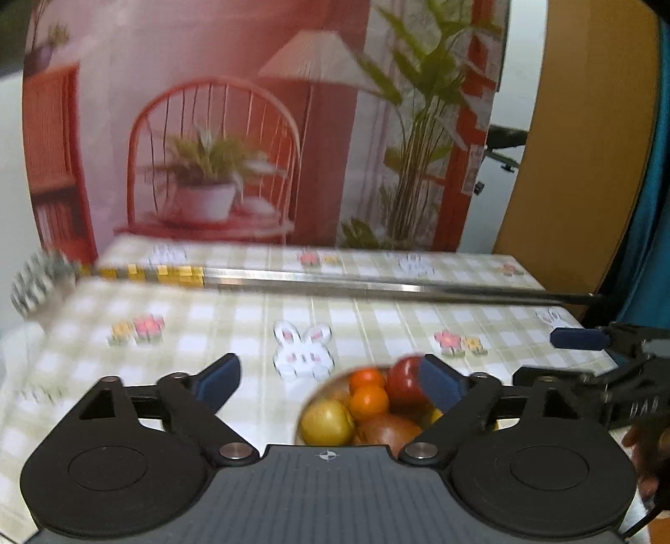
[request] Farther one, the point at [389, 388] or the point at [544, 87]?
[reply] The point at [544, 87]
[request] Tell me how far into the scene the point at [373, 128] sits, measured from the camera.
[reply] Approximately 67.8 cm
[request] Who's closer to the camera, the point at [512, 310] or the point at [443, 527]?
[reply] The point at [443, 527]
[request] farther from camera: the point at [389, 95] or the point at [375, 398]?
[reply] The point at [389, 95]
